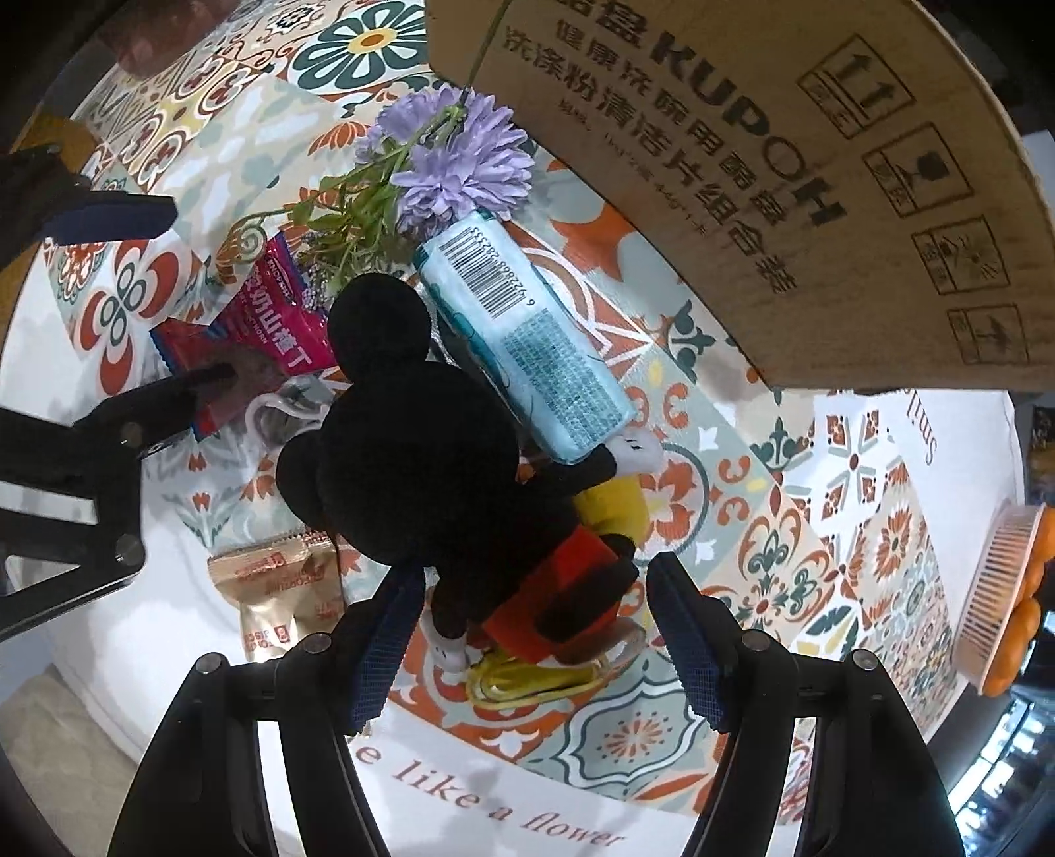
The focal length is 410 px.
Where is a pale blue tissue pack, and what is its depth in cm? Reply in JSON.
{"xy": [481, 281], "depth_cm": 9.6}
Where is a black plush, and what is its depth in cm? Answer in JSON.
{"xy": [408, 468], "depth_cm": 10.1}
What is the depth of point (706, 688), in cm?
7.1
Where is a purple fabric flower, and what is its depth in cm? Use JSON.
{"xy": [481, 168], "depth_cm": 10.4}
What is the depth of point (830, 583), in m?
0.188
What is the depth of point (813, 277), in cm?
9.2
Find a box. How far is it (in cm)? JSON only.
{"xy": [818, 162], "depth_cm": 5.8}
